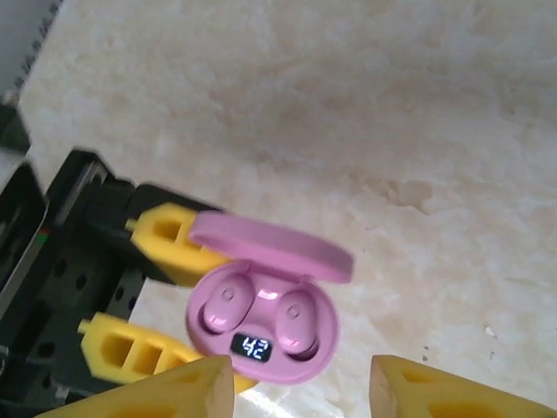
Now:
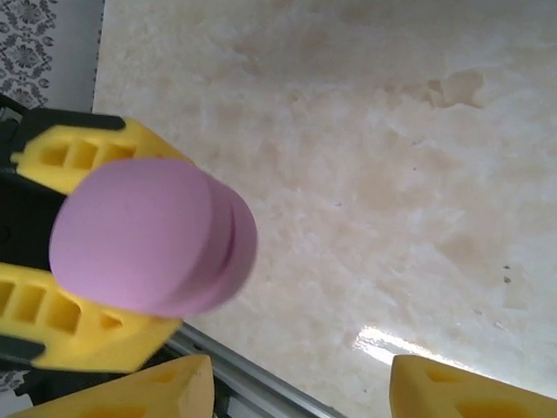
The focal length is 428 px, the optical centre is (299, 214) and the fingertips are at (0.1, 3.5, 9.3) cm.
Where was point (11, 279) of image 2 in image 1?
[131, 336]
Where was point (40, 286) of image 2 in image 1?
[157, 345]
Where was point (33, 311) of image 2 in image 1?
[151, 366]
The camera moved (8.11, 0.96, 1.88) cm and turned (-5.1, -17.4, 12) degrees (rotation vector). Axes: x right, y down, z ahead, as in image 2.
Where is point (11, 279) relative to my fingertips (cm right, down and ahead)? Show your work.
Same point in image 1: (131, 336)
Lens distortion: small
With the camera's turn undone = (131, 336) rotated by (5.1, 17.4, -12) degrees = (292, 306)
Disparity in x = 292 - 11 = 281 px
Pixels from centre = 292 - 299 = -7 px
Depth = (focal length * move right - pixels from centre * move ahead) / disparity = (428 * 8.11 - (-7) * 1.88) / 281 = (3471.08 - (-13.16)) / 281 = 3484.24 / 281 = 12.4 cm
Right of the camera: about -8.5 cm
Down from the camera: about 1.9 cm
From the fingertips = (right, down, depth) - fingertips = (-8.5, 1.9, 12.4) - (0.1, 3.5, 9.3) = (-8.6, -1.6, 3.1) cm
Would closing now pinch that exact spot? no
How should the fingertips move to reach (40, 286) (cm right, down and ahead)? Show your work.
Same point in image 1: (157, 345)
Lens distortion: small
With the camera's turn undone = (157, 345) rotated by (5.1, 17.4, -12) degrees = (317, 311)
Disparity in x = 317 - 40 = 277 px
Pixels from centre = 317 - 299 = 18 px
Depth = (focal length * move right - pixels from centre * move ahead) / disparity = (428 * 8.11 - 18 * 1.88) / 277 = (3471.08 - 33.84) / 277 = 3437.24 / 277 = 12.4 cm
Right of the camera = (x - centre x) * depth / focal length = (40 - 299) * 12.4 / 428 = -7.5 cm
Down from the camera = (y - centre y) * depth / focal length = (286 - 214) * 12.4 / 428 = 2.1 cm
From the fingertips = (right, down, depth) - fingertips = (-7.5, 2.1, 12.4) - (0.1, 3.5, 9.3) = (-7.6, -1.4, 3.1) cm
Would closing now pinch that exact spot? no
